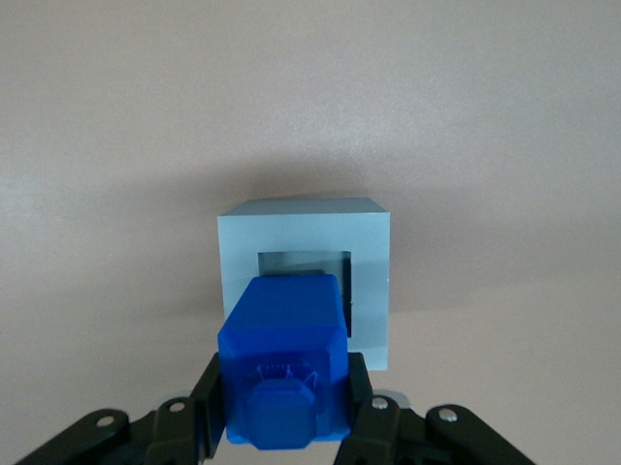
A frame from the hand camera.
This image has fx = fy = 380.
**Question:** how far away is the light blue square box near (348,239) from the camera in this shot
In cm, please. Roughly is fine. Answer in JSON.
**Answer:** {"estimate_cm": 20}

